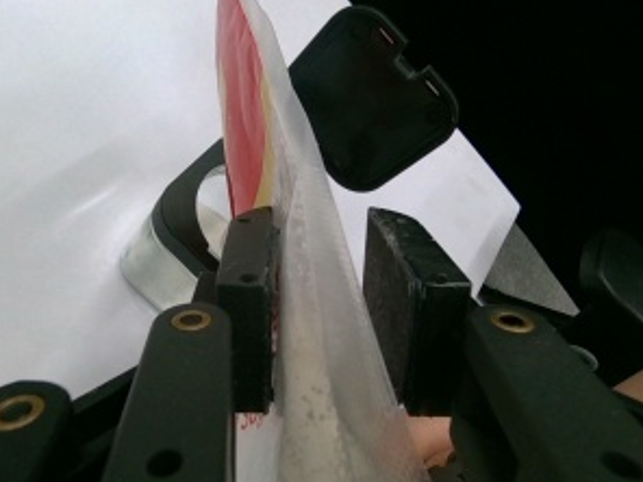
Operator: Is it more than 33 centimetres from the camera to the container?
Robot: no
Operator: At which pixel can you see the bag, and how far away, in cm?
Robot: (307, 250), 9.3 centimetres
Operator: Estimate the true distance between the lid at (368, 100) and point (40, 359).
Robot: I'd say 19.9 centimetres.
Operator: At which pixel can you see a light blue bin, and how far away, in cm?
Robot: No light blue bin in view, so I can't say.
